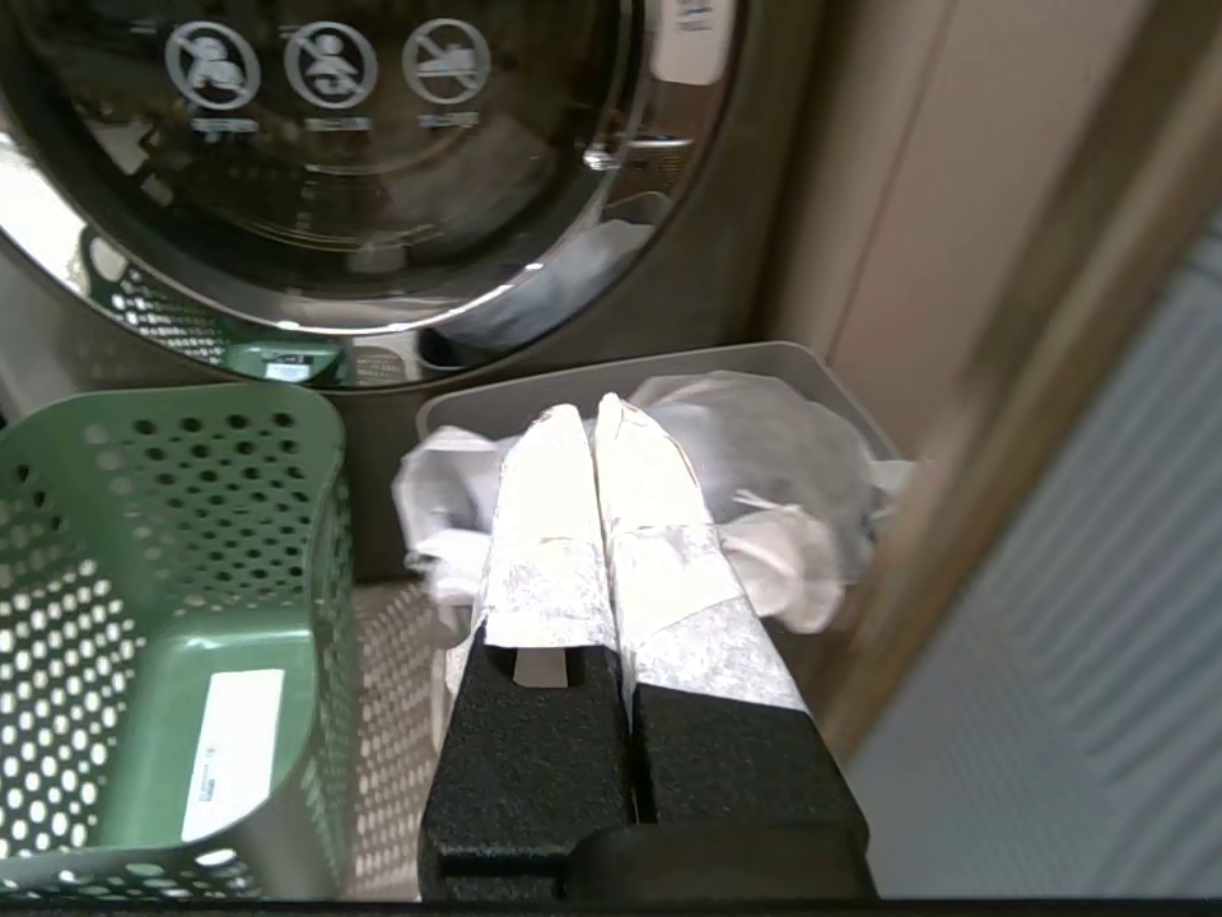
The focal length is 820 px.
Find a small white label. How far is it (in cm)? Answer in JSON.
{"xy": [228, 791], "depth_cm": 74.6}
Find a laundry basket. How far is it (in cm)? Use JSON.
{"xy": [57, 759], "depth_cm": 66.6}
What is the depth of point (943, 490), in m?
0.38
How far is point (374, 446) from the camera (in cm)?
77.4
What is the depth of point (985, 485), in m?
0.37
